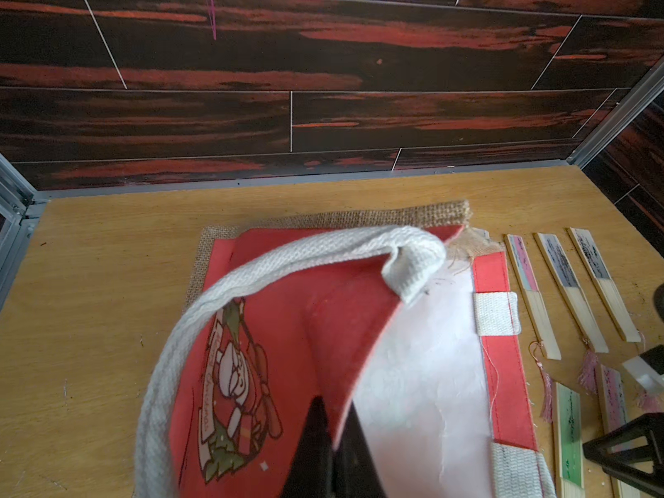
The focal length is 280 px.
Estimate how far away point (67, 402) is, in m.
0.314
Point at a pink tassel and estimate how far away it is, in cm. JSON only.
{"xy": [587, 379], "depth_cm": 40.0}
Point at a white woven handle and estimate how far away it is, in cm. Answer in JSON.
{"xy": [399, 241], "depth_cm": 9.3}
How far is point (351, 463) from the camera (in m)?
0.064
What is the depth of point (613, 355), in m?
0.425
